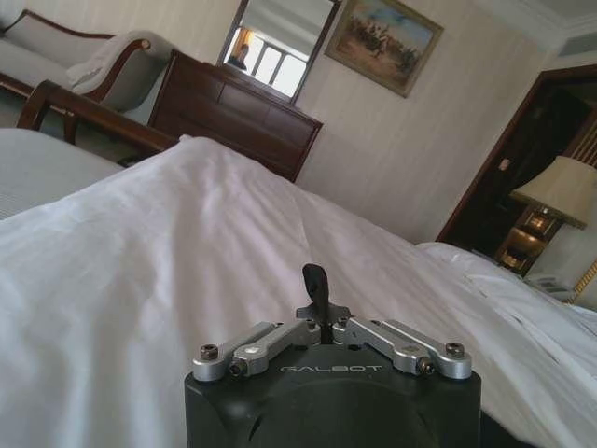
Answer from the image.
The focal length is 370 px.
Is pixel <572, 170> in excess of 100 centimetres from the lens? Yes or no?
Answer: yes
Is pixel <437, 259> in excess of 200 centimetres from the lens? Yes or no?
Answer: no
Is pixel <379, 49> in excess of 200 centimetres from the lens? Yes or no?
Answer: yes
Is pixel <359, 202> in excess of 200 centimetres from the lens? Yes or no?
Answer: yes
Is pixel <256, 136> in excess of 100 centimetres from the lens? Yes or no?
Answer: yes
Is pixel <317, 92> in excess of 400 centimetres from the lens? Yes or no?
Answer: no
